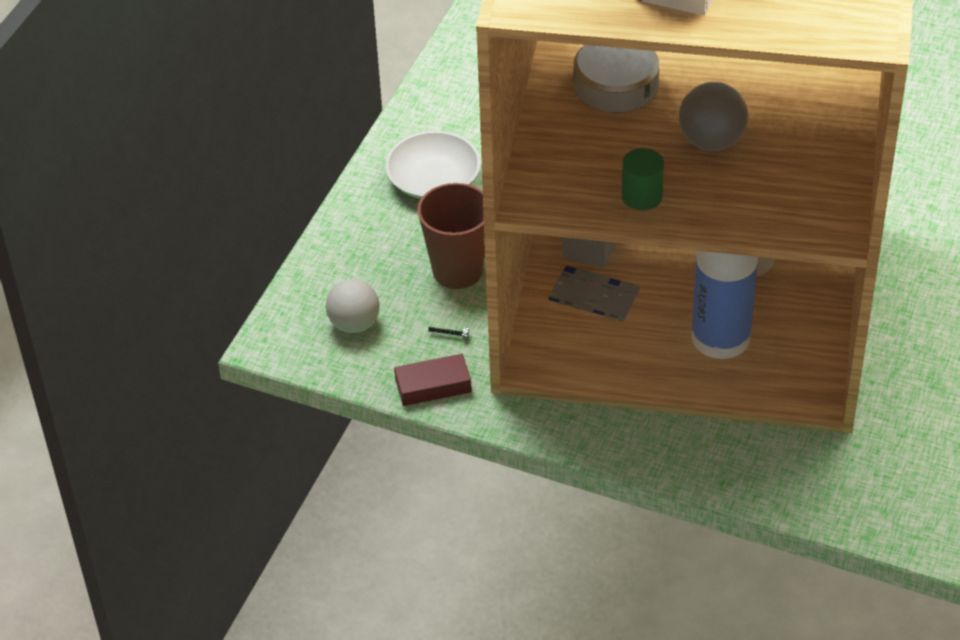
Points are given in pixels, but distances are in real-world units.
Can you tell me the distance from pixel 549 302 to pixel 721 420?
23.2 centimetres

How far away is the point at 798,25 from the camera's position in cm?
187.4

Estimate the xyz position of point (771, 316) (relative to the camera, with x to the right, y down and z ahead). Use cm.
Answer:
(30.5, -0.4, 229.1)

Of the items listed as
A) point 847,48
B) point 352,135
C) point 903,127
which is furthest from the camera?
point 352,135

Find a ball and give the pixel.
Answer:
[713, 116]

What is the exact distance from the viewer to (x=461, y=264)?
2.310m

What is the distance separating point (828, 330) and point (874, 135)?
243 mm

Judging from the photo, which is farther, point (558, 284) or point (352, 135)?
point (352, 135)

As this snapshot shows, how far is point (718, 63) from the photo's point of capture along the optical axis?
2.203m

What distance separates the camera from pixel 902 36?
1.859 m

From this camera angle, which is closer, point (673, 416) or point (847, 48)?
point (847, 48)

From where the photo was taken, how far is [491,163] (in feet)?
6.573

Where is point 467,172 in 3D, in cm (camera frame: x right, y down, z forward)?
(-1.4, -16.5, 245.3)

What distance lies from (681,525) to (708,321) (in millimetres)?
1119

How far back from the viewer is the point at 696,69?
219.8cm

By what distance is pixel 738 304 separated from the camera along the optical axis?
219.5 centimetres

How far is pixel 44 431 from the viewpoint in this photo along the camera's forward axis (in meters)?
2.504

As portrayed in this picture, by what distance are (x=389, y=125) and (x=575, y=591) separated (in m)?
0.965
